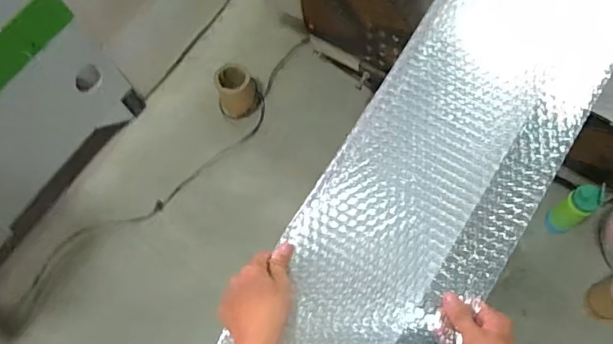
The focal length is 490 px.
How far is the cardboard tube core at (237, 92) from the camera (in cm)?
142.9
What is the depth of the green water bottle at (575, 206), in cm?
129.9
